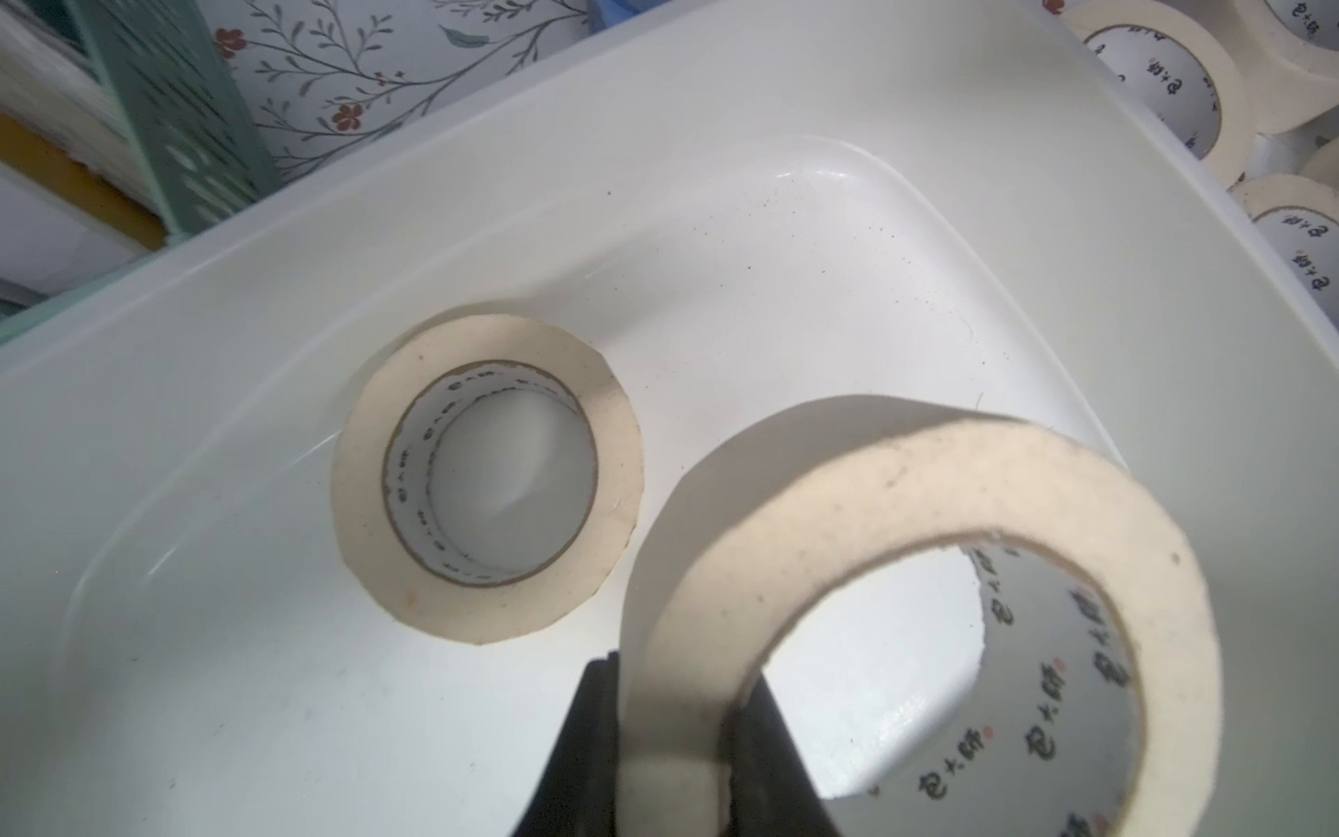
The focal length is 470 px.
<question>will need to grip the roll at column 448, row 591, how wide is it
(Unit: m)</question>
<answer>About 0.115 m</answer>
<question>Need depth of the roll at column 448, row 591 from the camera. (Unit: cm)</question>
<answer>About 17.1 cm</answer>
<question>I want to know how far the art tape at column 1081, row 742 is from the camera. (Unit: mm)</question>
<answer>About 98 mm</answer>
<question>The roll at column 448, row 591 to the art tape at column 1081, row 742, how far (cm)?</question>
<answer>About 18.2 cm</answer>
